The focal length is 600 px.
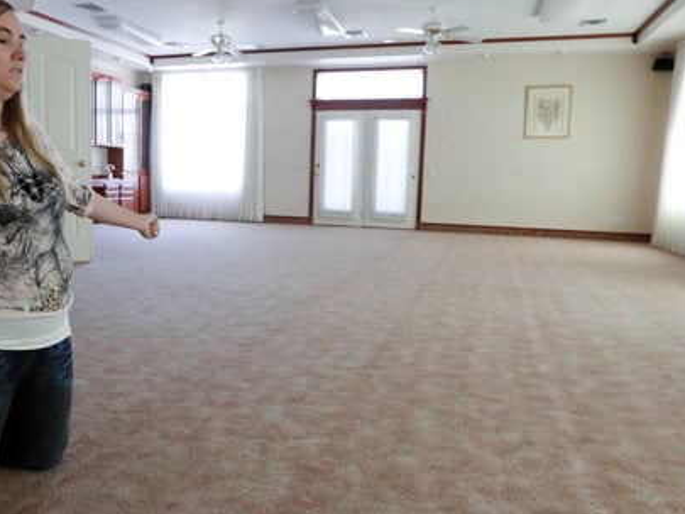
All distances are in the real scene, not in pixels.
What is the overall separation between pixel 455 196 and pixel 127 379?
8413 mm

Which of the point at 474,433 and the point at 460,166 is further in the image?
the point at 460,166

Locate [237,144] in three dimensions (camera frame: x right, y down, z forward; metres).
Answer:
(-1.94, -2.05, 10.63)

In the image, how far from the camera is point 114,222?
1.57 meters

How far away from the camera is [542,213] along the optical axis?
32.2ft

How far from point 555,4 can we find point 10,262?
24.4ft

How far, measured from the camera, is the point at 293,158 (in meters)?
10.6

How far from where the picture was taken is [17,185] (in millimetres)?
1216

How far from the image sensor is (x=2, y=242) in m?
1.20

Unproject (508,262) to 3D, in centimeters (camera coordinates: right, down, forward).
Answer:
(162, 5, 634)

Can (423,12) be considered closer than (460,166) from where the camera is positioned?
Yes

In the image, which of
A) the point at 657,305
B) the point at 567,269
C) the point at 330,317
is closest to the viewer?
the point at 330,317

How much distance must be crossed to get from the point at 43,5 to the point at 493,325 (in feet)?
22.6

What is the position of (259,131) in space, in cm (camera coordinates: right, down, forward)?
(-152, -225, 1051)

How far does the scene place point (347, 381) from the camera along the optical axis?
2370mm

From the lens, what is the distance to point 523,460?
1.78 metres

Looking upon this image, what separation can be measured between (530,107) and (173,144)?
6104 mm

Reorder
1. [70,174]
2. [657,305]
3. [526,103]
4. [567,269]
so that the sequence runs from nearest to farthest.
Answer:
1. [70,174]
2. [657,305]
3. [567,269]
4. [526,103]

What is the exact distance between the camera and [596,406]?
7.46 feet

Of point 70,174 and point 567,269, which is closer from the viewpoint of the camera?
point 70,174

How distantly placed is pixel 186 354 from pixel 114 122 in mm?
8379

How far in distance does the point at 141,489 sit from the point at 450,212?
9.06 meters

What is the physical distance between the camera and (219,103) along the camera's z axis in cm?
1061
